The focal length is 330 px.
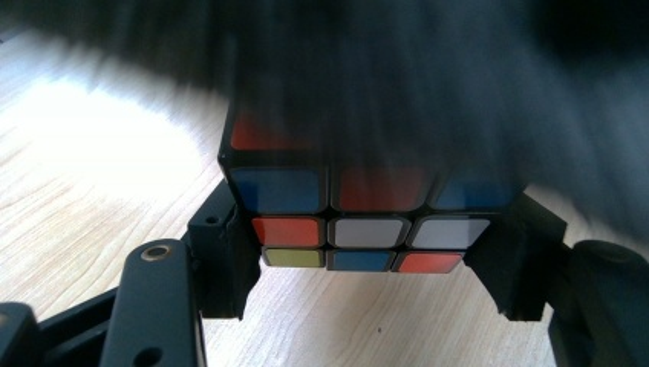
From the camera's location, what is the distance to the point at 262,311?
157 millimetres

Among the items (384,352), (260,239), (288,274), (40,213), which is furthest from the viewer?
(40,213)

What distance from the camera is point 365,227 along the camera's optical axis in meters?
0.083

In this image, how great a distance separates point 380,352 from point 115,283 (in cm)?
14.1

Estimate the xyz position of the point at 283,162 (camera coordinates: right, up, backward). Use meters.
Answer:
(-0.008, 0.004, -0.069)

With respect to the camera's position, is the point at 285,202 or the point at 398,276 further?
the point at 398,276

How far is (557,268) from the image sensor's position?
7.0 centimetres

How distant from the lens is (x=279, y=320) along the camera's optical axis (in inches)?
6.04

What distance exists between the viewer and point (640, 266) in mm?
61

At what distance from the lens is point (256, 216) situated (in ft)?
0.270

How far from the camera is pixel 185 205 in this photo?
0.199 meters

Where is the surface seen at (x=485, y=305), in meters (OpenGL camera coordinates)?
(0.071, -0.053, -0.145)

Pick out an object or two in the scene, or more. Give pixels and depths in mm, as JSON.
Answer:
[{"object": "colour puzzle cube", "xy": [360, 214], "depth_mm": 81}]

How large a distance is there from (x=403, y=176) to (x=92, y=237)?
20.0 cm

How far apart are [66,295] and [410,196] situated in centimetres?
19.4

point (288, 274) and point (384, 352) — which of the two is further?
point (288, 274)

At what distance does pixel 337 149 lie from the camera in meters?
0.068
